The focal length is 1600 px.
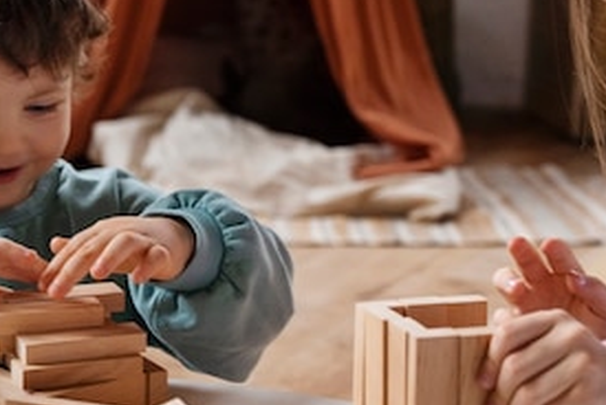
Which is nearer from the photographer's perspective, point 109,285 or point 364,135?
point 109,285

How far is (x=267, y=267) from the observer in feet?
4.28

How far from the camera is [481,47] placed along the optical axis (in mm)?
4748

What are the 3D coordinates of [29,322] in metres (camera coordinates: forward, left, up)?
(1.06, 0.18, -0.08)

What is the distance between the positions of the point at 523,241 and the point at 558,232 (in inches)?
88.5

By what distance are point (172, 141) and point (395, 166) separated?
0.51 meters

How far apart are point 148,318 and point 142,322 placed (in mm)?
40

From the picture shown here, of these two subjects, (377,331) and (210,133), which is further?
(210,133)

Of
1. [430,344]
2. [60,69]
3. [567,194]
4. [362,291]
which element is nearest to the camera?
[430,344]

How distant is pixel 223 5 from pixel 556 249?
3.38m

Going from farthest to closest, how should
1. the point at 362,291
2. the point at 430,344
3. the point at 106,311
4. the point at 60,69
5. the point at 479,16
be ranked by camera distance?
the point at 479,16
the point at 362,291
the point at 60,69
the point at 106,311
the point at 430,344

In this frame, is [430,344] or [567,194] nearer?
[430,344]

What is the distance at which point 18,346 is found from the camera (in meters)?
1.05

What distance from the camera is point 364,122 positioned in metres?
3.80

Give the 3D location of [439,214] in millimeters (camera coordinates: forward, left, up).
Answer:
(3373, -288, -26)

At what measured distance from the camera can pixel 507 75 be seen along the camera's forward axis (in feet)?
15.6

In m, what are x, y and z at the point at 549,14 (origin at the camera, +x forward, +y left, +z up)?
(4.41, -0.68, 0.52)

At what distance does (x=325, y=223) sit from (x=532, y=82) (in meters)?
1.49

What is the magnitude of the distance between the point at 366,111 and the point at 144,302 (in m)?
2.55

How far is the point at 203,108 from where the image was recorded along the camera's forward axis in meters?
3.86

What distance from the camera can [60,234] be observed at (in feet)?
4.58

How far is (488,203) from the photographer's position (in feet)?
11.6

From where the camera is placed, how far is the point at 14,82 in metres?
1.30
